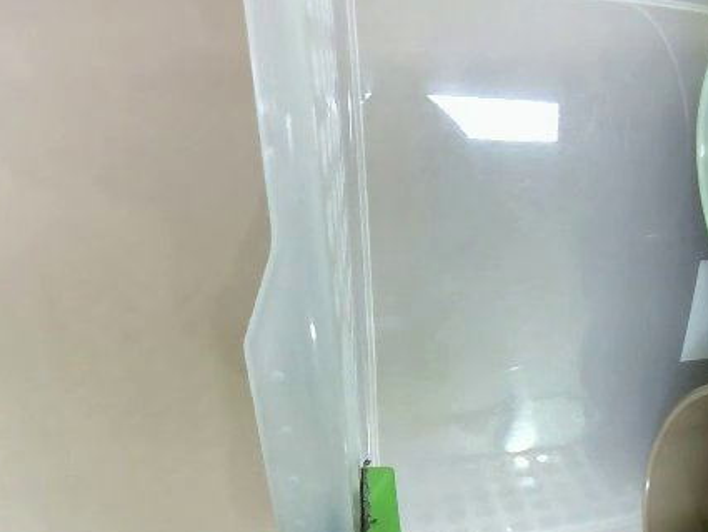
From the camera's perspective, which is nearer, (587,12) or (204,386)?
(587,12)

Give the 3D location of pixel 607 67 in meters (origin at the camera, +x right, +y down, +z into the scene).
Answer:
(0.076, -0.061, 0.164)

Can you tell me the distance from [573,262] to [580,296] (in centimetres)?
1.2

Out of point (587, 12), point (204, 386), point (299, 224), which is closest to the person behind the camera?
point (299, 224)

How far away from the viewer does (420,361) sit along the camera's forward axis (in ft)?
0.66

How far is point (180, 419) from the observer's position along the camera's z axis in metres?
0.22

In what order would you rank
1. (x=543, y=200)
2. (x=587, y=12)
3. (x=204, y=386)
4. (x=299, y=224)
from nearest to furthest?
(x=299, y=224), (x=587, y=12), (x=543, y=200), (x=204, y=386)

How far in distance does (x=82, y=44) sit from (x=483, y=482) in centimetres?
21.1

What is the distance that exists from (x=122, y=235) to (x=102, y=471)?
0.11m

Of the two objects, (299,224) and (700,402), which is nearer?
(299,224)

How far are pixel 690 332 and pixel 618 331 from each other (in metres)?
0.03

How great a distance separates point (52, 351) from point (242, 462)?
3.37 inches

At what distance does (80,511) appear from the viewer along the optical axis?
0.790 ft

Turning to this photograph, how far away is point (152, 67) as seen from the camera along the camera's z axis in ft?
0.55

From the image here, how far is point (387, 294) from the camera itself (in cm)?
19.3

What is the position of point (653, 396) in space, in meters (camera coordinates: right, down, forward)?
(0.114, 0.047, 0.206)

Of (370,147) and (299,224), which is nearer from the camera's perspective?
(299,224)

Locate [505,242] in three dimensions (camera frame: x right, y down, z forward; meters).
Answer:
(0.048, -0.008, 0.186)

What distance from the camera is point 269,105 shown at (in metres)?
0.09

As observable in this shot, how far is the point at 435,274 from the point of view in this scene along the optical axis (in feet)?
0.62

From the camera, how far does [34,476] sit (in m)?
0.23

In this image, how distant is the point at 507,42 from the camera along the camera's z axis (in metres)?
0.17

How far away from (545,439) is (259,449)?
4.31 inches
